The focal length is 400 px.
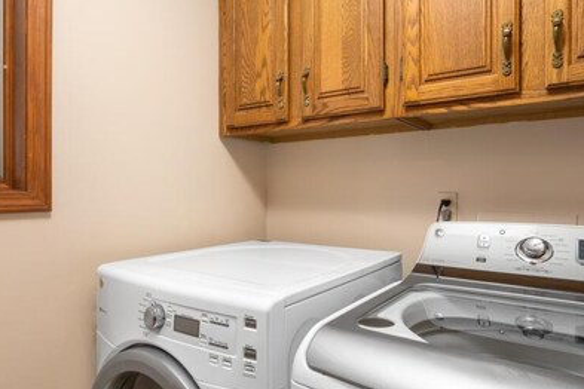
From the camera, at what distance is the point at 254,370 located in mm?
817

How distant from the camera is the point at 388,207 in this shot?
1.59 metres

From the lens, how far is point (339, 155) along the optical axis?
1.74 meters

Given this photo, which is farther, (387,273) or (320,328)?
(387,273)

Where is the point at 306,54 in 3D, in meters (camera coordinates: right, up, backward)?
(0.06, 0.50, -1.44)

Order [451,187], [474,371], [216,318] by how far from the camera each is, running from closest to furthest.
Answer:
[474,371] → [216,318] → [451,187]

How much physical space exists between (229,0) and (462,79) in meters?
1.06

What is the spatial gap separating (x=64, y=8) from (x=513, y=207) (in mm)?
1571

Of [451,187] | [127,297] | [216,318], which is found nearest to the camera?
[216,318]

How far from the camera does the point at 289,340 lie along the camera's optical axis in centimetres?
85

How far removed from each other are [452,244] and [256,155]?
110 centimetres

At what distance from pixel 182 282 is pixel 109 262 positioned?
499mm

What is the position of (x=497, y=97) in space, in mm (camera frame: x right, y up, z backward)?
(566, 266, -1049)

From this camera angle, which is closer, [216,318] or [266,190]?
[216,318]

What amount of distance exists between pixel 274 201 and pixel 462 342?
1318 mm

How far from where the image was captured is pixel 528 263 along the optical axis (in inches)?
38.4

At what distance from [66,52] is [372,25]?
0.95 meters

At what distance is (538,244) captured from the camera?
0.97 metres

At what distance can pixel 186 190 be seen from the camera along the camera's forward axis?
162 centimetres

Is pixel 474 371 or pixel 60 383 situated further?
pixel 60 383

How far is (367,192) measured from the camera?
1655 mm

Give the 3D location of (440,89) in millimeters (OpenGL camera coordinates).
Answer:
(438, 304, -1133)

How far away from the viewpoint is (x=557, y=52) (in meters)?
0.95
